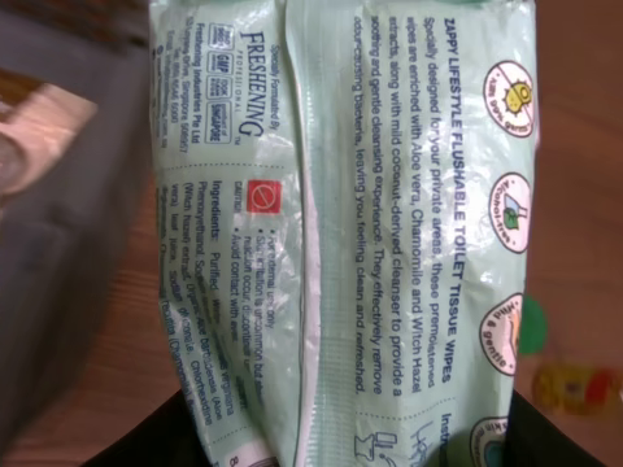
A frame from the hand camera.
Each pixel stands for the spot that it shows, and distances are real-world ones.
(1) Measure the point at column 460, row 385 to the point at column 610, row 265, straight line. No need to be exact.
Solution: Approx. 67 centimeters
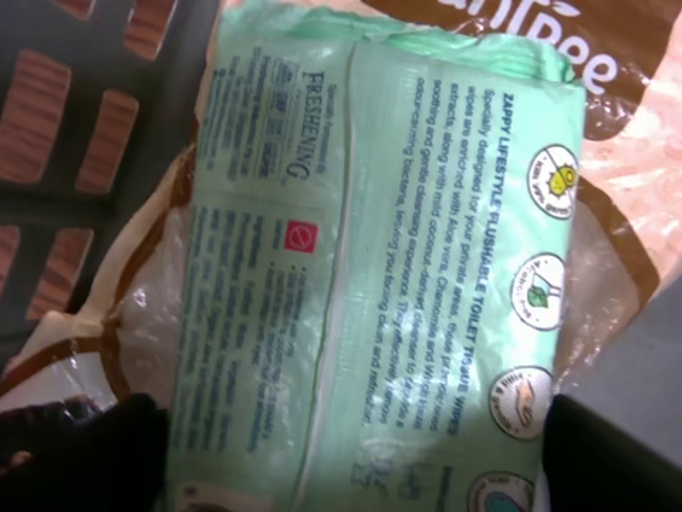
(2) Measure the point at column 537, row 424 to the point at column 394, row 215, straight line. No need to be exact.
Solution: Approx. 4 centimeters
